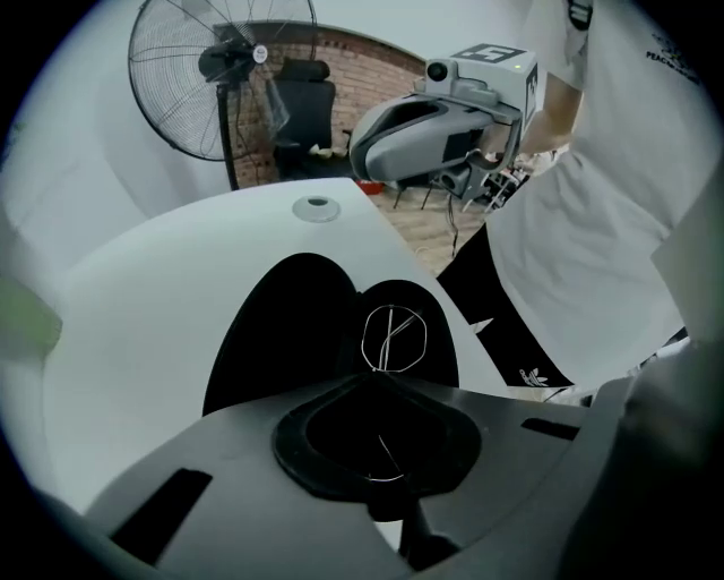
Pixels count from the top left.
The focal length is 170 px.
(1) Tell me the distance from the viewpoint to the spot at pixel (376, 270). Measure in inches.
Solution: It's 6.9in away.
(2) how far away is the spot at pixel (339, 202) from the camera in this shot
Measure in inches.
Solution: The camera is 8.8in from the spot at pixel (339, 202).
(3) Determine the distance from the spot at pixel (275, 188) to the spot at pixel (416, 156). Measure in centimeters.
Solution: About 22.5cm apart.
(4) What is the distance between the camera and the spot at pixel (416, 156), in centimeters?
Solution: Looks like 8.0cm.
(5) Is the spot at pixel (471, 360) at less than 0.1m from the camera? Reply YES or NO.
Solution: NO
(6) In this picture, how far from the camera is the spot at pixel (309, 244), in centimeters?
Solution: About 17.4cm from the camera.
